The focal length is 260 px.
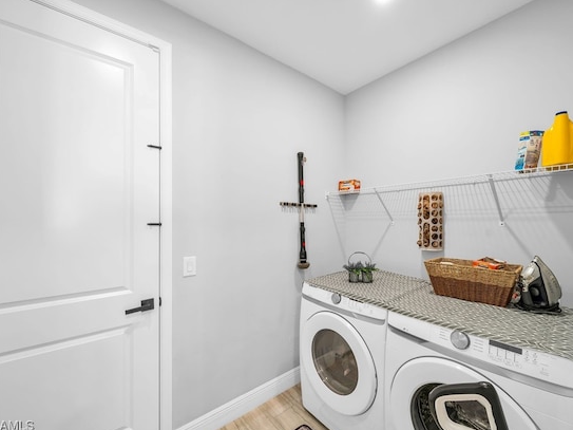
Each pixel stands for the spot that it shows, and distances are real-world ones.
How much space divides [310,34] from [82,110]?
1450 mm

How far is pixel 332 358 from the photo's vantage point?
171 centimetres

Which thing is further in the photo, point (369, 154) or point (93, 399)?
point (369, 154)

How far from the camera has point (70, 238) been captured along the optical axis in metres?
1.27

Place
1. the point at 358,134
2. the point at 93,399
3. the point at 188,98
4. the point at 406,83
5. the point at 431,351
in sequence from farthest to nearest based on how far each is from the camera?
the point at 358,134 → the point at 406,83 → the point at 188,98 → the point at 93,399 → the point at 431,351

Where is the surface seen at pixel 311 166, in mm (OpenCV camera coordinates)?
(238, -441, 2296)

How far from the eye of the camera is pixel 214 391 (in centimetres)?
172

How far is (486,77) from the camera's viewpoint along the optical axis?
1612mm

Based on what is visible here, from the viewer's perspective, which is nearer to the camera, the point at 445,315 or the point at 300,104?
the point at 445,315

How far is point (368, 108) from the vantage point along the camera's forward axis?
7.67ft

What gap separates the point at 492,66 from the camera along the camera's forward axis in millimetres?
1587

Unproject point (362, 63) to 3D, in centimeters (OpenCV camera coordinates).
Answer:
(63, -124, 205)

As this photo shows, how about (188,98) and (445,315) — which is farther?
(188,98)

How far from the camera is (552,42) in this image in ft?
4.46

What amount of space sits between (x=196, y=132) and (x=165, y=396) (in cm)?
157

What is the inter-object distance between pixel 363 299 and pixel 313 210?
3.38 feet

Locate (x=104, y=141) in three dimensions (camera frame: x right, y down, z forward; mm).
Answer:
(-915, -377, 1345)

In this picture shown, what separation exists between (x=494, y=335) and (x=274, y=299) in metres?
1.41

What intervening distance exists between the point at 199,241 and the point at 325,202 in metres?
1.22

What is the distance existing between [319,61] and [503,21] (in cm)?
121

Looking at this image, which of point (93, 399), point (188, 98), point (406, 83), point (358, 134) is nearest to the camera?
point (93, 399)

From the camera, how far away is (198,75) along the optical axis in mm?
1661

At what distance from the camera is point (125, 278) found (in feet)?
4.63
